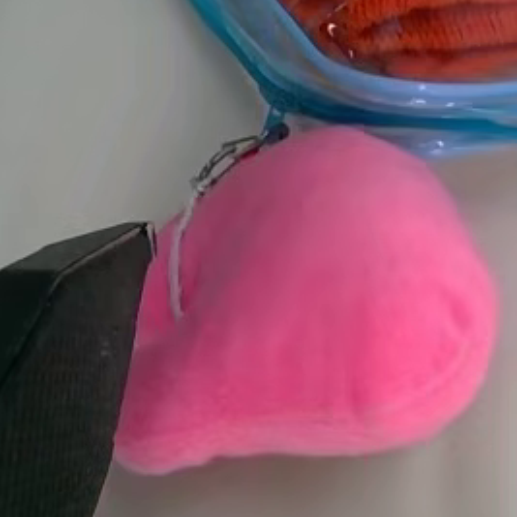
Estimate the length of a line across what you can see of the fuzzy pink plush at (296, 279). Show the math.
True size ≈ 6.9 cm
Endpoints: (283, 142), (313, 453)
Size in pixels = √((313 - 283)² + (453 - 142)²) = 312 px
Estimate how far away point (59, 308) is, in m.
0.073
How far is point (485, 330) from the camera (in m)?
0.150
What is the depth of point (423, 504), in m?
0.183
